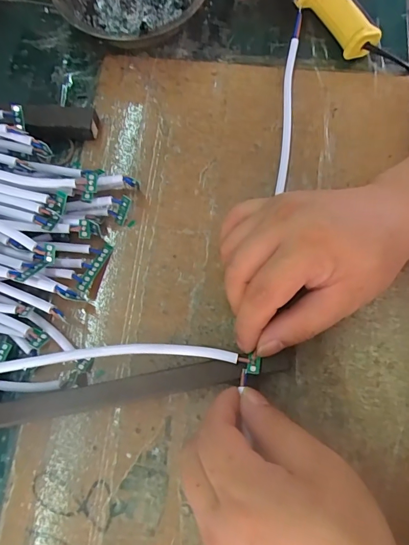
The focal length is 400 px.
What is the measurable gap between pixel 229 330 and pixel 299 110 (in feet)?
0.617

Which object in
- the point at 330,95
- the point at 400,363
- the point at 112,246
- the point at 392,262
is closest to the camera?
the point at 392,262

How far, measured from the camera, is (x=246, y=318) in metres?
0.235

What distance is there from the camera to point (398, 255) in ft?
0.770

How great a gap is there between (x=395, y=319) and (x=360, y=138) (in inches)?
5.79

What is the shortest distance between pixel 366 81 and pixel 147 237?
0.227 m

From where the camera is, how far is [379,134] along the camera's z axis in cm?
32.3

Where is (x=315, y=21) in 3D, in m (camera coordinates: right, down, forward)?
(0.096, -0.217, 0.349)

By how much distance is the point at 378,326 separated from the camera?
278 mm

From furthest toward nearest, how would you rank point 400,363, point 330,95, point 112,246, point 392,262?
point 330,95, point 112,246, point 400,363, point 392,262

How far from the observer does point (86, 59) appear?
0.352 metres

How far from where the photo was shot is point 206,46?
13.85 inches

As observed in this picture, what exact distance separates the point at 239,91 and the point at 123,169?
0.388 feet

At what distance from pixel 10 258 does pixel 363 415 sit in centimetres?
25.3

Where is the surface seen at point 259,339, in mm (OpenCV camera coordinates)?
(33, 40, 242)

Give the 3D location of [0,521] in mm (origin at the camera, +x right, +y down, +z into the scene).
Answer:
(-126, 154, 249)

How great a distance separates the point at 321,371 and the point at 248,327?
7.0cm

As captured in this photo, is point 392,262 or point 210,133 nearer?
point 392,262

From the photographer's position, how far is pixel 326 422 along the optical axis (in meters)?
0.261

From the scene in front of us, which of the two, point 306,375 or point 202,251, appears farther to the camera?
point 202,251

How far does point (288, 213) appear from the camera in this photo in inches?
9.28

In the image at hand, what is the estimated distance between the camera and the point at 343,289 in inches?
9.08

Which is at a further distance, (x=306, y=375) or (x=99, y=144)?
(x=99, y=144)
